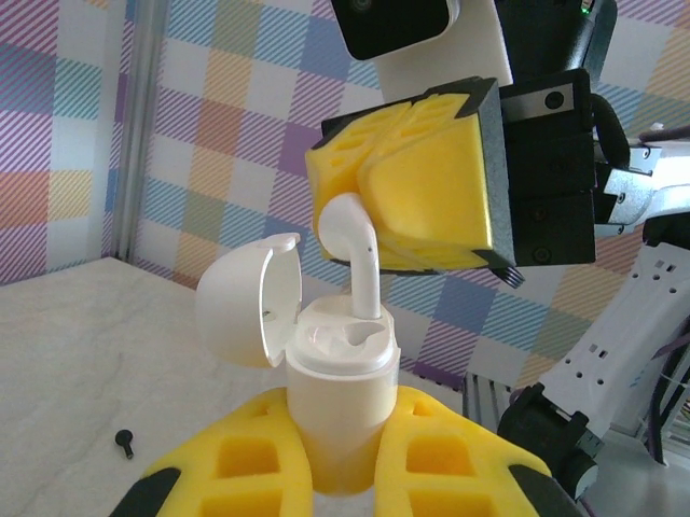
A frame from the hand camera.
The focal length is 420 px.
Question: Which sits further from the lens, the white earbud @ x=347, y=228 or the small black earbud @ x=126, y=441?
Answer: the small black earbud

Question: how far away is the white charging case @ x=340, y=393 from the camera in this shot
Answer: about 6.8 cm

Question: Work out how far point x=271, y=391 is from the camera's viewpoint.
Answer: about 8.4 cm

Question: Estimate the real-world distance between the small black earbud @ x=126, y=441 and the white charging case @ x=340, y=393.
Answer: about 43.9 cm

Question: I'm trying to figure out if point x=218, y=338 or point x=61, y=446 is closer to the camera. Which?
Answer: point x=218, y=338

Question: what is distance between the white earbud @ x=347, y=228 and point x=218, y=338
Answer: about 3.6 cm

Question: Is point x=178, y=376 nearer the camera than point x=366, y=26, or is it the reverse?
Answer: point x=366, y=26

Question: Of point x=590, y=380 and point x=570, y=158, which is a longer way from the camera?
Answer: point x=590, y=380

